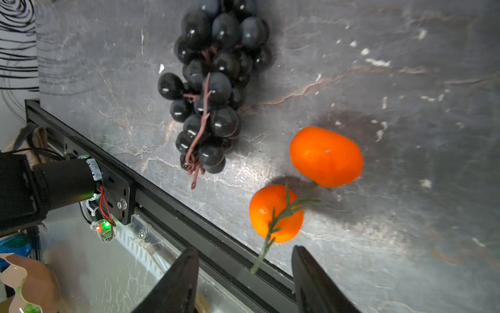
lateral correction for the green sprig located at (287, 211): 3.1 centimetres right
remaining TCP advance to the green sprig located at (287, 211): 2.9 centimetres
